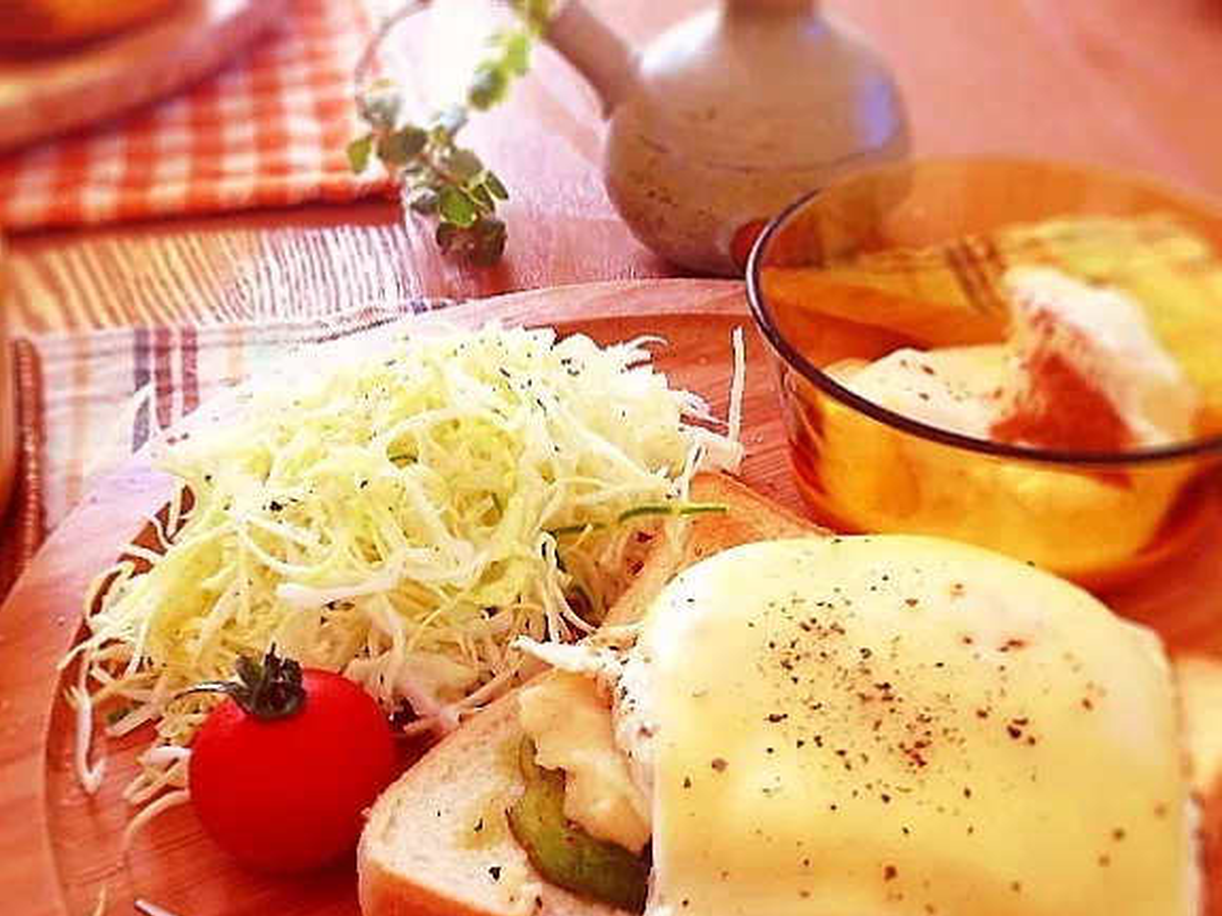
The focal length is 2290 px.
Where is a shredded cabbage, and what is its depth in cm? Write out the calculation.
Location: (392, 526)
Edge pixels: (66, 659), (736, 417)
Apparent size = √((736 - 66)² + (659 - 417)²) = 712 px
Real size ≈ 12.8 cm
Depth = focal length × real size / apparent size = 2290 × 12.8 / 712 = 41.2 cm
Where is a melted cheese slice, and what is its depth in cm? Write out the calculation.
Location: (921, 757)
Edge pixels: (645, 659), (1197, 855)
Apparent size = √((1197 - 645)² + (855 - 659)²) = 586 px
Real size ≈ 8.1 cm
Depth = focal length × real size / apparent size = 2290 × 8.1 / 586 = 31.7 cm
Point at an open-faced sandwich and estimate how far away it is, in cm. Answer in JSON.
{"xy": [825, 853], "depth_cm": 31.2}
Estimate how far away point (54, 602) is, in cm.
42.2
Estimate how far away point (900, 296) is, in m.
0.42
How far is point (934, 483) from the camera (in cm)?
36.7
